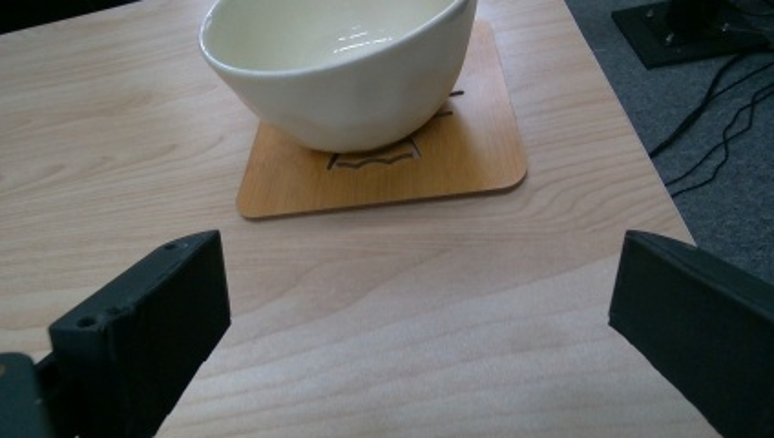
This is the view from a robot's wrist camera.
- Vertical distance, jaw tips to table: 4.6 cm
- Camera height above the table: 14.1 cm
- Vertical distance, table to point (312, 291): 0.0 cm
